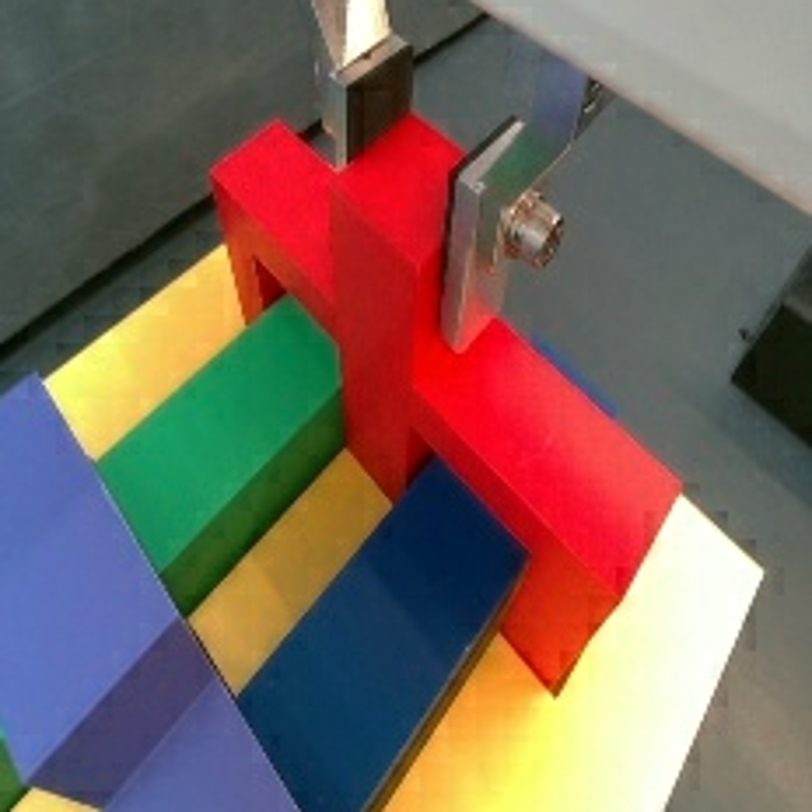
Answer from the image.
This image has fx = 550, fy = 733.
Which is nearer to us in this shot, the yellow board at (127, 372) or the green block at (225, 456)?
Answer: Going with the green block.
